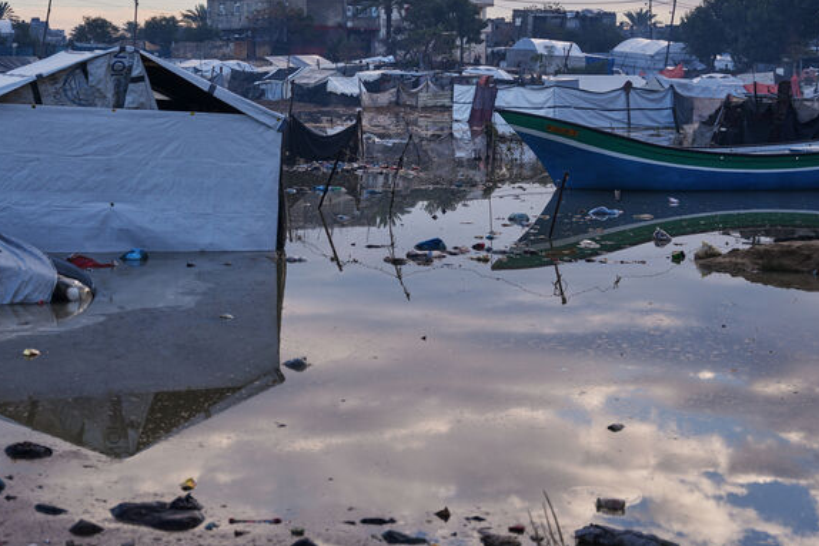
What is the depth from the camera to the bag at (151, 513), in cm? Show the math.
Edges: (113, 517), (202, 507)
Actual span across the view ≈ 35.9 cm
Span in the image = sqrt((202 - 113)^2 + (517 - 507)^2) = 90 px
Focal length ≈ 1660 px
Distance = focal length * actual span / span in the image = 1660 * 35.9 / 90 = 662.2 cm
